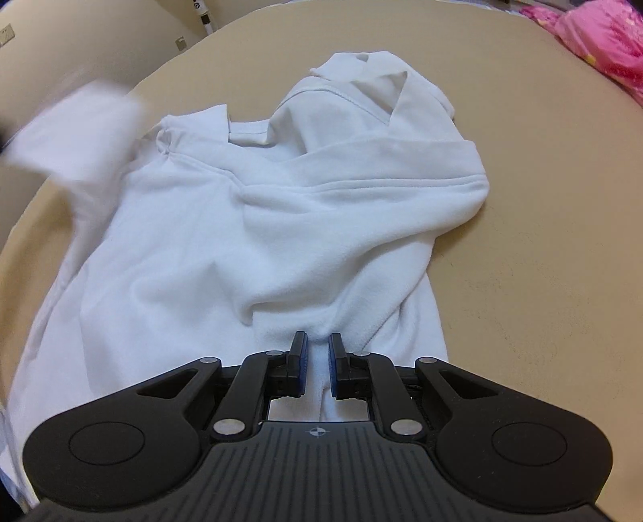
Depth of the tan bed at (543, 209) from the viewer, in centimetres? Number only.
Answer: 20.7
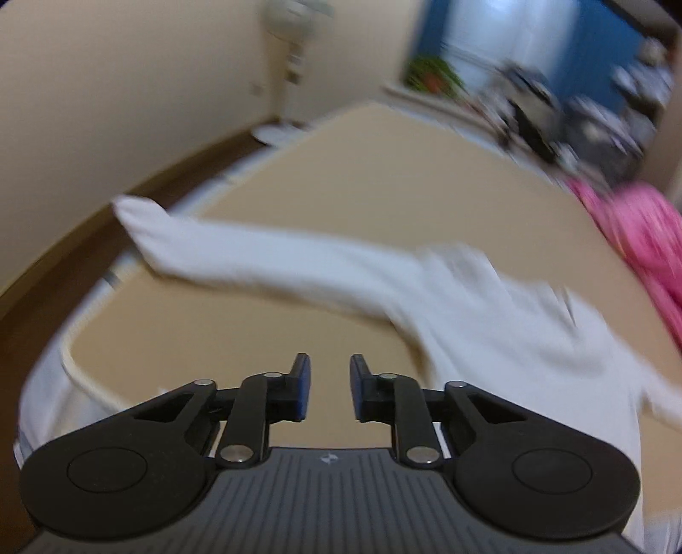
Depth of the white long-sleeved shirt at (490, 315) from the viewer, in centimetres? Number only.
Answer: 44.0
